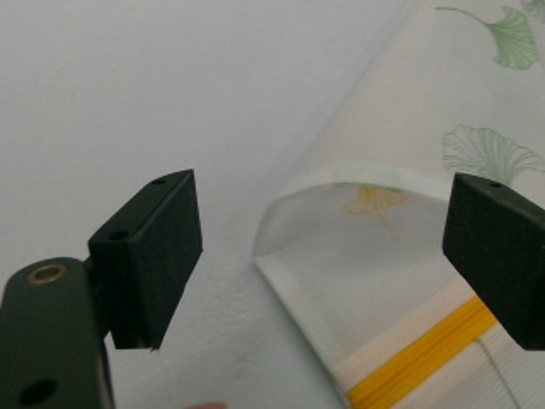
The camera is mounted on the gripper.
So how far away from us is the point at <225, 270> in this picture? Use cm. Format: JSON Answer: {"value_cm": 16.4}
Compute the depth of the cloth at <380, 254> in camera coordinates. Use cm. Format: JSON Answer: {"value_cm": 16.2}
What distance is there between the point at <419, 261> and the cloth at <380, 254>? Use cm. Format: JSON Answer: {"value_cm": 1.7}
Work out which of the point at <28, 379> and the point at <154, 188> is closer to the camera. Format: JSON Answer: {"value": "point at <28, 379>"}
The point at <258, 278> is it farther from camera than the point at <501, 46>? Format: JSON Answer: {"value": false}
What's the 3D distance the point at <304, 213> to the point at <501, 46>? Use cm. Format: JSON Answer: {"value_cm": 14.8}
